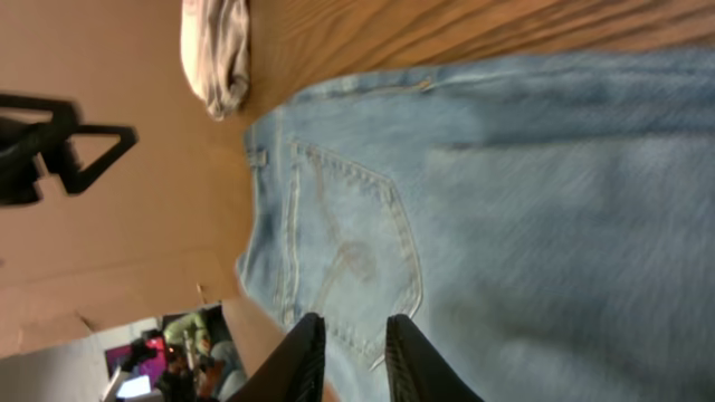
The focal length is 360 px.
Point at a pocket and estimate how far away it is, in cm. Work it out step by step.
Pixel: (353, 260)
Endpoints: (353, 352), (355, 163)
Span in the image = sqrt((355 - 353)**2 + (352 - 163)**2) = 189 px
Physical span ~ 12.1 cm
Depth = focal length * physical span / span in the image = 360 * 12.1 / 189 = 23.0 cm
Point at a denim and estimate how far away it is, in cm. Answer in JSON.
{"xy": [485, 190], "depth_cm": 13.8}
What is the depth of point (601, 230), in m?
0.106
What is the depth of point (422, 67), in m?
0.167
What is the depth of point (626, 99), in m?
0.100
